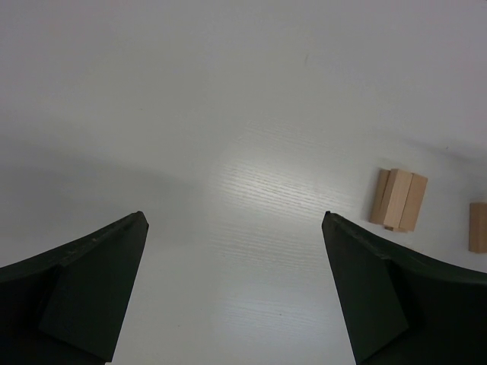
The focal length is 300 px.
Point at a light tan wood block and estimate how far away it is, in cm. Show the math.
Location: (418, 182)
Edges: (406, 230), (420, 175)
Size in the image = sqrt((420 - 406)^2 + (230 - 175)^2) = 57 px
Actual size: about 7.5 cm
Distance = focal length * actual size / size in the image = 300 * 7.5 / 57 = 39.5 cm
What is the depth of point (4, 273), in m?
0.08
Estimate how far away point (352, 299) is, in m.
0.11
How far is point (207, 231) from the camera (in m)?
0.36
